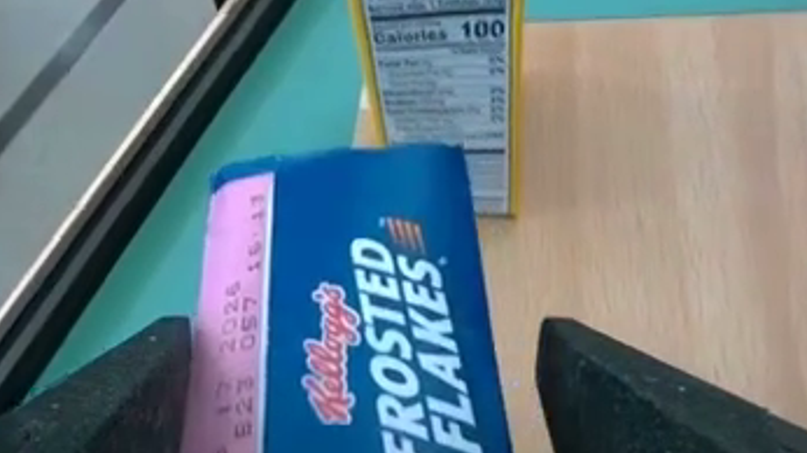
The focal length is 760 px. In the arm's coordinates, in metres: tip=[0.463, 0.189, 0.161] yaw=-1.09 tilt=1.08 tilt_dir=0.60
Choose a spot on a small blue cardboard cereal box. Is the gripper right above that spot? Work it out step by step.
Small blue cardboard cereal box: at (348, 409)
Spot straight below the gripper: (369, 350)
Error right in the image ~ -0.002 m
Error up in the image ~ -0.016 m
Image right, in the arm's axes = (cos(yaw), sin(yaw)) = (cos(-1.09), sin(-1.09)) = (0.462, -0.887)
Image up, in the arm's axes = (-sin(yaw), cos(yaw)) = (0.887, 0.462)
Move = error right * image right + error up * image up = -0.002 * (0.462, -0.887) + (-0.016) * (0.887, 0.462) = (-0.015, -0.006) m
Target = tip + move = (0.463, 0.189) + (-0.015, -0.006) = (0.448, 0.183) m
Length of the move = sqrt((-0.015)**2 + (-0.006)**2) = 0.016 m
Lined up (within 0.02 m)? 0.016 < 0.02, so yes
